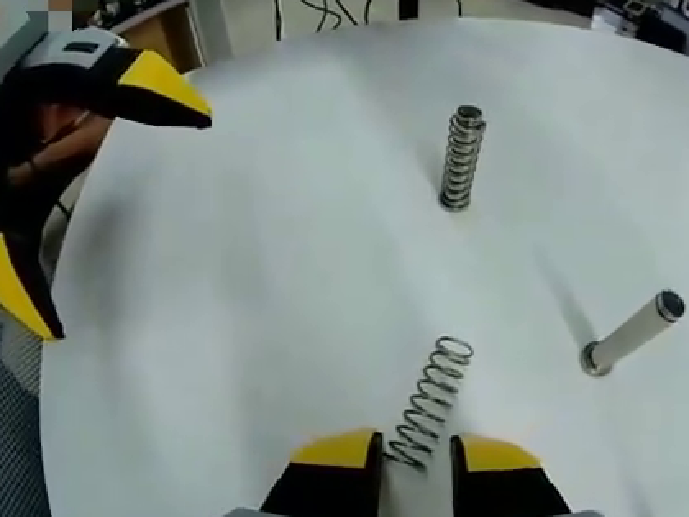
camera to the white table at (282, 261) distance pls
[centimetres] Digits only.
17.2
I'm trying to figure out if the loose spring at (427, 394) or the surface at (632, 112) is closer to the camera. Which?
loose spring at (427, 394)
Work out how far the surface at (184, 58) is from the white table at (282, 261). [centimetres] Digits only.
211.0
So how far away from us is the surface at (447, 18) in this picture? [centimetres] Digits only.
38.1
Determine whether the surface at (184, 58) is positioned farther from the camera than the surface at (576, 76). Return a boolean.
true
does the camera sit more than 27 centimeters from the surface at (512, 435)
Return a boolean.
false
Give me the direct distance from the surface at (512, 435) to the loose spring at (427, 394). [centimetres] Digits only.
3.8
